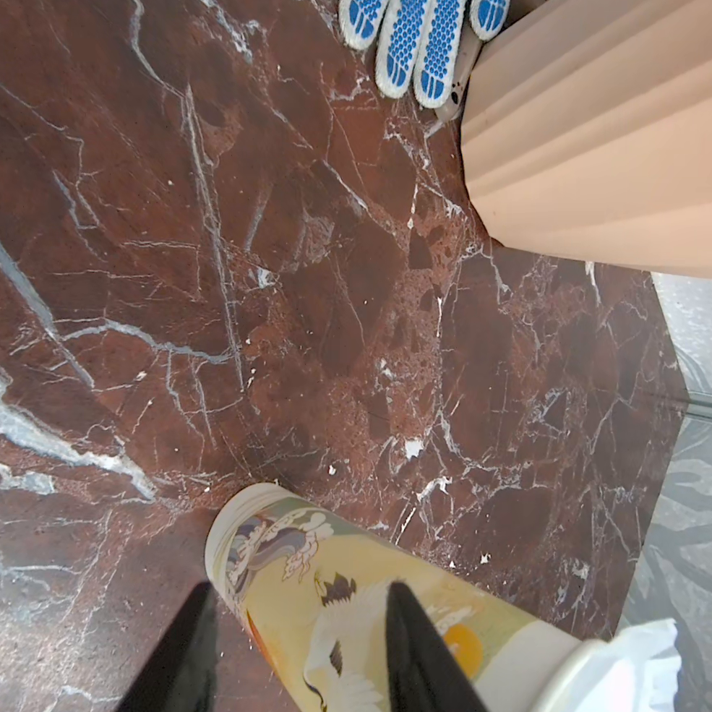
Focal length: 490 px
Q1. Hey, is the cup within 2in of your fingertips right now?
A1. No

